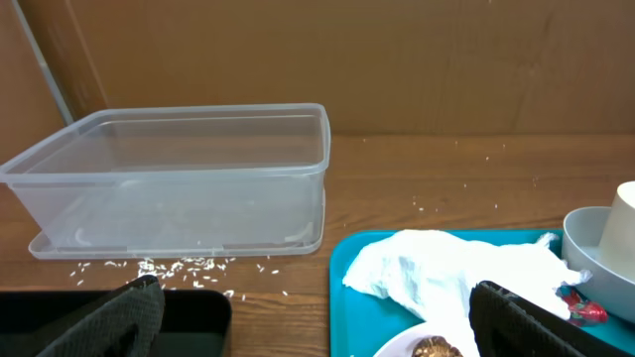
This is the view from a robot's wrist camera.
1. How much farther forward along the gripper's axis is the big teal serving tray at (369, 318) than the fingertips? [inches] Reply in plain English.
Approx. 4.7 inches.
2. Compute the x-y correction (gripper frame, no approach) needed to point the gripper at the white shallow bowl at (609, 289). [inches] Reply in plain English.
The alignment correction needed for the white shallow bowl at (609, 289) in the end effector's frame is 9.0 inches to the right and 4.6 inches down.
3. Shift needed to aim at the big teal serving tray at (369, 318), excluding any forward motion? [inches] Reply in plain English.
1.7 inches to the right and 5.9 inches down in the gripper frame.
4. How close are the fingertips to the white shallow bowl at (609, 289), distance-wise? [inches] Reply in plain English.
That's about 11.1 inches.
